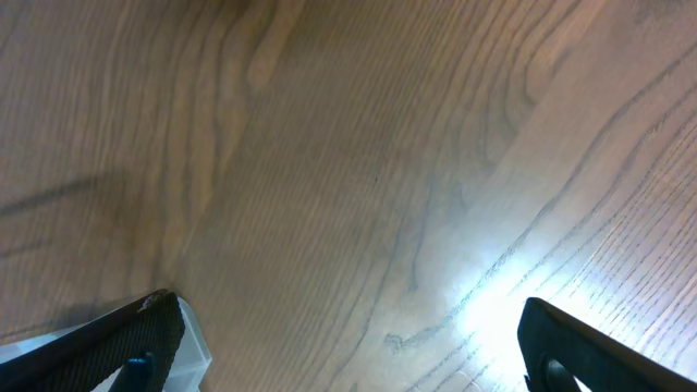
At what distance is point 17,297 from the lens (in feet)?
1.047

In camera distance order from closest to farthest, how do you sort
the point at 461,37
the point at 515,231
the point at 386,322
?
the point at 461,37, the point at 515,231, the point at 386,322

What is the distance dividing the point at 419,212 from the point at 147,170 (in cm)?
21.9

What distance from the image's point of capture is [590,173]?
250 mm

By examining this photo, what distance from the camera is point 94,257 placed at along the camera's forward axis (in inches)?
11.96

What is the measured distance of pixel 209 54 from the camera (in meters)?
0.262

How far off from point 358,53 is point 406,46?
3.4 centimetres

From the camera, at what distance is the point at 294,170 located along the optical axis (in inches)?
10.69

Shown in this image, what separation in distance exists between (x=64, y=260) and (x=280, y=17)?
0.278 meters

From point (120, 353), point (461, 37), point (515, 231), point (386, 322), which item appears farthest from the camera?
point (386, 322)

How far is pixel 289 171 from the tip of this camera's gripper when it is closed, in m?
0.190

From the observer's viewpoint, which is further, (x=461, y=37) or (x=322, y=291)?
(x=322, y=291)

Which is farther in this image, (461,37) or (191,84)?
(191,84)

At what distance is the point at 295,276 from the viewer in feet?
0.944

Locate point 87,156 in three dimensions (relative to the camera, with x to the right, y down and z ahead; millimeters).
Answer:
(-211, -31, 287)

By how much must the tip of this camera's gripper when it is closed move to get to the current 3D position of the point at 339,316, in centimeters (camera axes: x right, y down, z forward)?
(-0.5, 6.5, 19.6)

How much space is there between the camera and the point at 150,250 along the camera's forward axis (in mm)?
297

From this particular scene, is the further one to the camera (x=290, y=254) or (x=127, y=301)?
(x=127, y=301)

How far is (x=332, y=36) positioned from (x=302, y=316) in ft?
0.722

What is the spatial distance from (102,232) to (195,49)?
0.173 m

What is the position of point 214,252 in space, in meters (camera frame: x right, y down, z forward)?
(-0.109, 0.048, 0.292)

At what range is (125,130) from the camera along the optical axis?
0.280 m

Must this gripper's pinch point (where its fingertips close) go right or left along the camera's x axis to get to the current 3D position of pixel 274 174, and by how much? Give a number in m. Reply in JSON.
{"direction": "left", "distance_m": 0.054}

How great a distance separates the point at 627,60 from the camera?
235 millimetres

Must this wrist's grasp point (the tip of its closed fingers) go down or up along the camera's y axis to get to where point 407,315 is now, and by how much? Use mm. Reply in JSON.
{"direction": "down", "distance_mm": 62}

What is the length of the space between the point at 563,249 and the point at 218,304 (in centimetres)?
27.9

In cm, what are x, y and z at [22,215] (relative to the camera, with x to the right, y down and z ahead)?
(-28.0, 1.8, 30.3)
